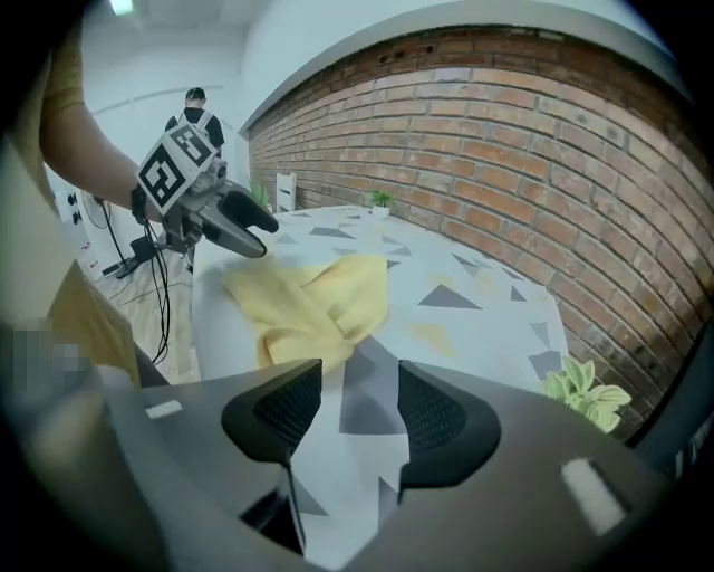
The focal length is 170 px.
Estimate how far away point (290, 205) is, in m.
1.02
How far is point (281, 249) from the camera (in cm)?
31.4
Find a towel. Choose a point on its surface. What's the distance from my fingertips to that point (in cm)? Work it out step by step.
Where the fingertips would meet: pixel (348, 357), depth ≈ 10.7 cm
Towel: pixel (314, 299), depth ≈ 20.7 cm
Ahead = object depth − fingertip depth = 20.7 − 10.7 = 10.0 cm
Right of the fingertips ≈ -5.0 cm
Down from the fingertips ≈ -2.6 cm
Straight-line distance = √(ahead² + right² + down²) = √(10.0² + (-5.0)² + (-2.6)²) = 11.5 cm
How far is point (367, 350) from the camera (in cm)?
16.2
